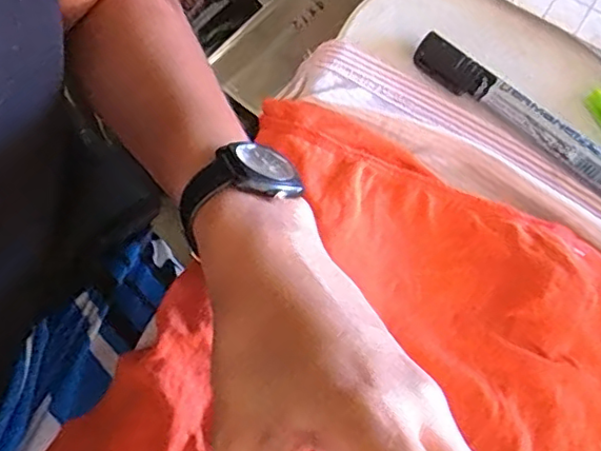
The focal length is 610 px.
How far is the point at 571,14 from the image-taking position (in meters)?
0.359

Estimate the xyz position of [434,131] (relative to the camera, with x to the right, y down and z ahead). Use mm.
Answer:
(71, -50, 329)

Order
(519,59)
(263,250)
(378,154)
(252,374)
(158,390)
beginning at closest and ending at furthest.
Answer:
(252,374) < (263,250) < (158,390) < (378,154) < (519,59)

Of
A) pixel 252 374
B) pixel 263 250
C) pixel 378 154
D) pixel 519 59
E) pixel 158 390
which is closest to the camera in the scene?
pixel 252 374

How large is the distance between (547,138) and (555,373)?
12.2 centimetres

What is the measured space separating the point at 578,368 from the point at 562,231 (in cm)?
6.6

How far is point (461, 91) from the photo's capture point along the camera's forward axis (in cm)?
34.1

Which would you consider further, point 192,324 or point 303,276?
point 192,324

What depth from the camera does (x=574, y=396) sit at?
0.957 ft

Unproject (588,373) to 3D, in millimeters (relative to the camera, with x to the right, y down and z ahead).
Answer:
(136, 70, 295)

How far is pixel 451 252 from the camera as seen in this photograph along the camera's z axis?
0.312m

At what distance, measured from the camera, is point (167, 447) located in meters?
0.264

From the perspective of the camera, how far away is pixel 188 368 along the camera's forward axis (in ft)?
0.915

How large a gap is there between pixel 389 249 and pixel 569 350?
0.096m

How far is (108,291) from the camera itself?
426mm

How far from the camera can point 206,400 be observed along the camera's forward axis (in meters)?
0.274

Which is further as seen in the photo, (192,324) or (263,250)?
(192,324)

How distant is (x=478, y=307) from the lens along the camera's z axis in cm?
30.4

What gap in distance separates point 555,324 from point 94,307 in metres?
0.291

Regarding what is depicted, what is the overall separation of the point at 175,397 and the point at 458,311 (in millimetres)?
142

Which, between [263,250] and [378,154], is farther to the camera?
[378,154]

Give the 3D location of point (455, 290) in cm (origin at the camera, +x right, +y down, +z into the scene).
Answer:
(7.6, 3.2, 30.8)

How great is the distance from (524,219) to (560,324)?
0.173 ft
